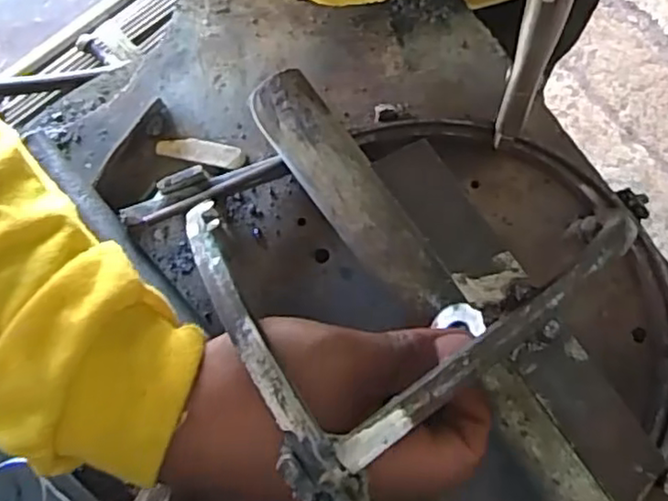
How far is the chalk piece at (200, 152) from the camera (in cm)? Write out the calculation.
Edge pixels: (156, 143), (245, 160)
True size ≈ 4.8 cm
Size in pixels = sqrt((245 - 156)^2 + (160 - 143)^2) = 91 px
Focal length ≈ 660 px
Depth = focal length * true size / size in pixels = 660 * 4.8 / 91 = 34.8 cm
